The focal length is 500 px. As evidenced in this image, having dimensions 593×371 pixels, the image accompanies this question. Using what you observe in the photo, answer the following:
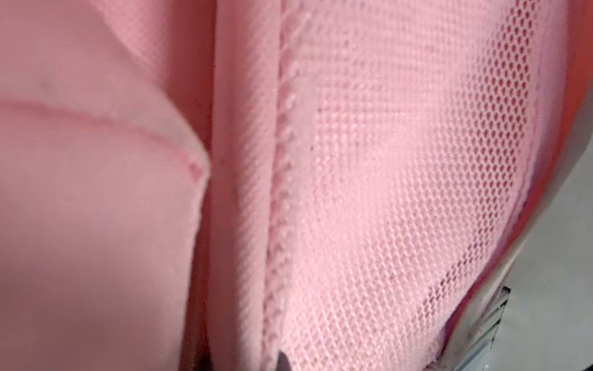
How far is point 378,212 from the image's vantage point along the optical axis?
0.346 feet

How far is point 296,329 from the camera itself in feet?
0.330

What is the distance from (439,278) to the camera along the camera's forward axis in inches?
5.27

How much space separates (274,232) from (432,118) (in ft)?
0.149

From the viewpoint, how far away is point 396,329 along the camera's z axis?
128mm

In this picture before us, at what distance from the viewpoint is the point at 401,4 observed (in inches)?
3.12

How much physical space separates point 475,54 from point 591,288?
74.7 cm

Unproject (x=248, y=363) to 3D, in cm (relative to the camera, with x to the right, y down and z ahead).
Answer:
(-0.8, 2.5, 8.0)

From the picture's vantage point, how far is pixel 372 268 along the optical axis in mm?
111

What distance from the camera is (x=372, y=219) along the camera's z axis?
105mm

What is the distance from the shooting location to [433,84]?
9.8 centimetres

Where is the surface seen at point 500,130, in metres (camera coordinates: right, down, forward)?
(0.048, -0.013, 0.123)

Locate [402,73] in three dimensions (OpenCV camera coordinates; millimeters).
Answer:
(19, -19, 89)

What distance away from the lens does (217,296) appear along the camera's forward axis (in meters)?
0.079
